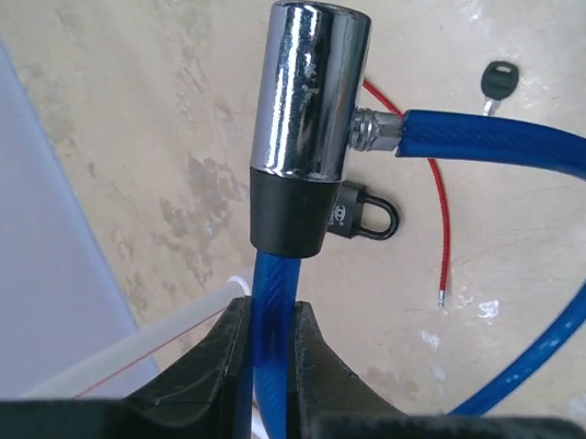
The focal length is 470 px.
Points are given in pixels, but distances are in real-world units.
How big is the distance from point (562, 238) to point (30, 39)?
75.9cm

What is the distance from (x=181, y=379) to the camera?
8.3 cm

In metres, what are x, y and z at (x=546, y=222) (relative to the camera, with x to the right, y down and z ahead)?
(0.204, 0.003, 0.376)

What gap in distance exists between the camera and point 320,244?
12.3 centimetres

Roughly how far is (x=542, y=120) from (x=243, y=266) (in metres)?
0.359

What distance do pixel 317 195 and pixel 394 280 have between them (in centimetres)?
37.0

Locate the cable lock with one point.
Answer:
(310, 97)

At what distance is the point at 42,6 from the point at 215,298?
514 millimetres

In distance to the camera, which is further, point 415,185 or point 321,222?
point 415,185

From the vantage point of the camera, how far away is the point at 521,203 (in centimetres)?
38.4

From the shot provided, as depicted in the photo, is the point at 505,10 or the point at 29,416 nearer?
the point at 29,416

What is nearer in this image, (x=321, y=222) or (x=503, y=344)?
(x=321, y=222)

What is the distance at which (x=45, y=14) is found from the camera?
0.681 metres

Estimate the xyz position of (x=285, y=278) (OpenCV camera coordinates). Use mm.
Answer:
(-2, 16, 124)

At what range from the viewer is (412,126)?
117 mm

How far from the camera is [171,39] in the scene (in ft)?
1.827

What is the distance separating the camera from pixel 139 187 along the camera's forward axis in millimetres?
653

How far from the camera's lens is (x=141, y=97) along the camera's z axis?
1.994 ft
